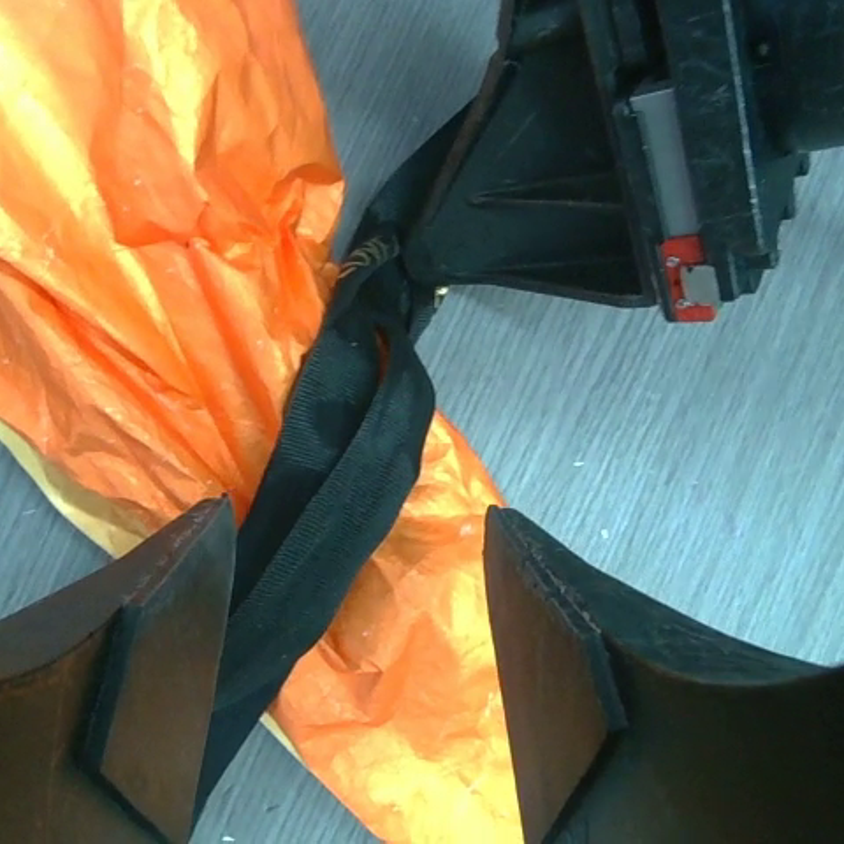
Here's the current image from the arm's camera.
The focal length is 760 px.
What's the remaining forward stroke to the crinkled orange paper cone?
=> 2.4 inches
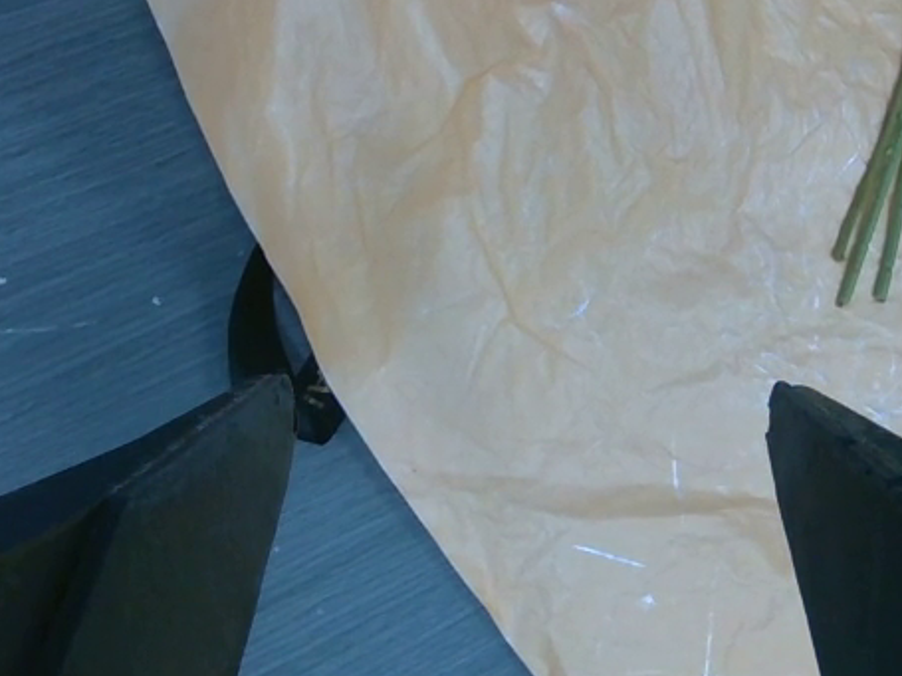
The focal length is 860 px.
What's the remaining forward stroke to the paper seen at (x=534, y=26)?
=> 8.0 inches
